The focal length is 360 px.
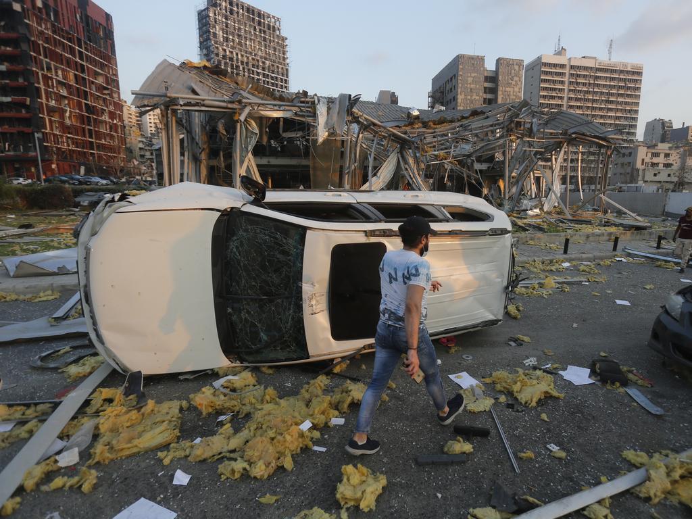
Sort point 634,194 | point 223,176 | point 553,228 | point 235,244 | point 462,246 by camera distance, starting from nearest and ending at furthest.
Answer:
point 235,244 → point 462,246 → point 553,228 → point 223,176 → point 634,194

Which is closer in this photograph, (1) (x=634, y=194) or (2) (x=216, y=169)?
(2) (x=216, y=169)

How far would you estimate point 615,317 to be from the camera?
17.9ft

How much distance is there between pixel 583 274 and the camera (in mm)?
8211

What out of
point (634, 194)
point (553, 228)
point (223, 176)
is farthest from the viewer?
point (634, 194)

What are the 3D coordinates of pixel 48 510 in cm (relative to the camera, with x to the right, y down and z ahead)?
(-174, 147, 210)

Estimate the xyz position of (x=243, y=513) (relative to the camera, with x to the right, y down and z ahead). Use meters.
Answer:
(-0.60, 1.49, 2.11)

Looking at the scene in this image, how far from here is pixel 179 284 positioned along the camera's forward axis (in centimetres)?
319

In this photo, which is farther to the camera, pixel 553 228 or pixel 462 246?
pixel 553 228

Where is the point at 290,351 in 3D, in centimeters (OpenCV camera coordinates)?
(-55, 90, 353)

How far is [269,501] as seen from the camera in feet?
7.13

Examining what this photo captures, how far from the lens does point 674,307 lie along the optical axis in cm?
376

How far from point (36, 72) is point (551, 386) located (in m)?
80.8

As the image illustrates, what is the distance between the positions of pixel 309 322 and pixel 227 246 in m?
1.04

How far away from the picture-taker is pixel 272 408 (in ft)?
9.77

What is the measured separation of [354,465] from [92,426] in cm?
202

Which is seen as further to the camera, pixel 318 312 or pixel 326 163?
pixel 326 163

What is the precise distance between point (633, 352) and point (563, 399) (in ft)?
5.67

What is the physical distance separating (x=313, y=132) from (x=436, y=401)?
13.2m

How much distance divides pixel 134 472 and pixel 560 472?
2.88 m

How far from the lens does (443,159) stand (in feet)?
60.1

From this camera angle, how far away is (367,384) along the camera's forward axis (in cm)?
347

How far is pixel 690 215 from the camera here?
8352 mm
